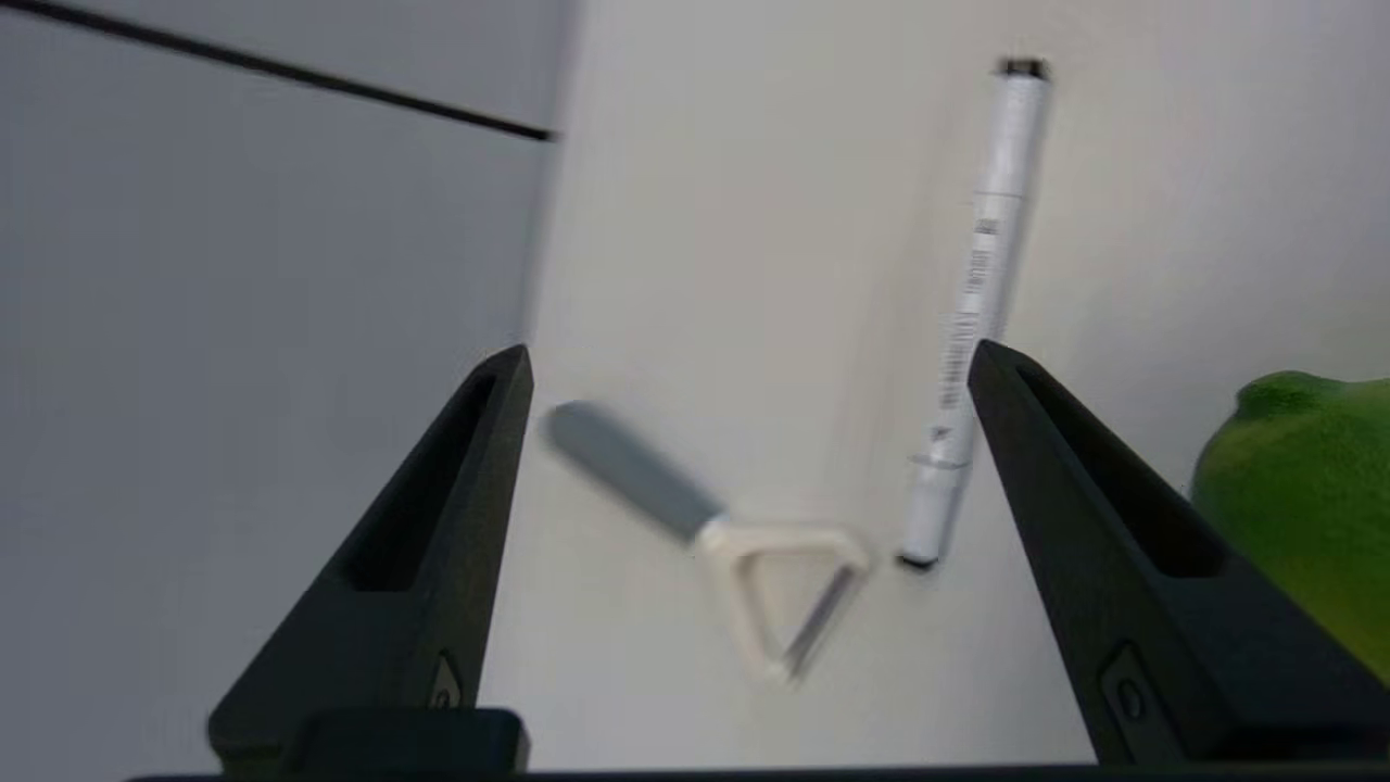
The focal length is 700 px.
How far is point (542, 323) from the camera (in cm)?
33.1
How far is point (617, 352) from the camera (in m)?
0.306
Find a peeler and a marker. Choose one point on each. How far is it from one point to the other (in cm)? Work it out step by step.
Peeler: at (591, 436), depth ≈ 29.1 cm
Marker: at (977, 318), depth ≈ 21.9 cm
Difference in the image plane ≈ 13.9 cm
Depth difference = 29.1 - 21.9 = 7.2 cm
Distance = sqrt(difference in the image plane^2 + depth difference^2) = sqrt(13.9^2 + 7.2^2) = 15.7 cm
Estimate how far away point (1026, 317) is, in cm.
21.1
